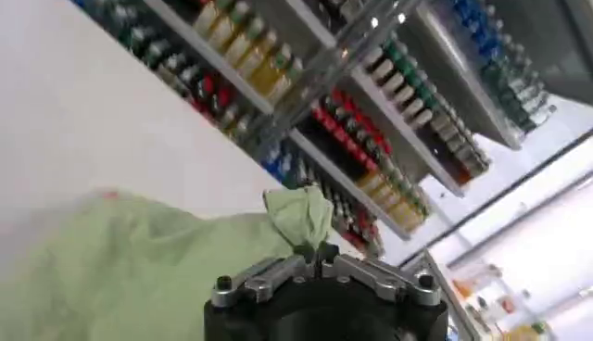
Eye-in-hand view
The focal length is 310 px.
- Looking at this photo, what's the depth of the spot at (18, 187)? Give it in m.
- 0.23 m
- Looking at this photo, what's the depth of the spot at (425, 176)? Give it in m.
- 1.87 m
- Looking at this photo, what's the depth of the spot at (551, 256)? Give it in m.
- 2.55 m
- Looking at this photo, what's the depth of the spot at (384, 120)? Give it in m.
- 1.63 m
- Looking at this photo, what's the depth of the spot at (22, 107)? Give it in m.
- 0.28 m
